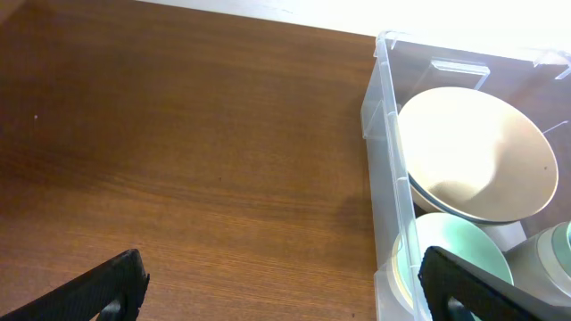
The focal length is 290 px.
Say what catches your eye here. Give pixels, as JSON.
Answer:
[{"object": "container wall", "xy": [385, 169]}]

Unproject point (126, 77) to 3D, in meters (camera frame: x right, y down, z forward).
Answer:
(-0.270, -0.142, 0.484)

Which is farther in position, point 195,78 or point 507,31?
point 507,31

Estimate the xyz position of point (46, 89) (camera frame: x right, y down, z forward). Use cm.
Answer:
(-38.1, -11.4, 45.5)

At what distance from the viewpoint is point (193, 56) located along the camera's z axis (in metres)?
0.524

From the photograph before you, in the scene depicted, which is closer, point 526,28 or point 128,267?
point 128,267

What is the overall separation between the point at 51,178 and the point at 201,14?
16.11 inches

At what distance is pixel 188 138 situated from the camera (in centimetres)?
43.3

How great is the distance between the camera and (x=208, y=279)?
1.105ft

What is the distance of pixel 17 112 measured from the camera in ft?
1.402

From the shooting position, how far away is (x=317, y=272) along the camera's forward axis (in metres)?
0.353

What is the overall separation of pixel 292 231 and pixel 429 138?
0.822ft

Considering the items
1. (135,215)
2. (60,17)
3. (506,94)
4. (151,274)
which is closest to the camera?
(151,274)

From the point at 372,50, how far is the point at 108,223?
545 mm

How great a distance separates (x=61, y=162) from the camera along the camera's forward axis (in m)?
0.393

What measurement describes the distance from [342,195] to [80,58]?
49.7 cm

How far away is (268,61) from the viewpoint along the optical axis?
0.536m

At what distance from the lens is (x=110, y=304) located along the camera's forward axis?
0.077 metres
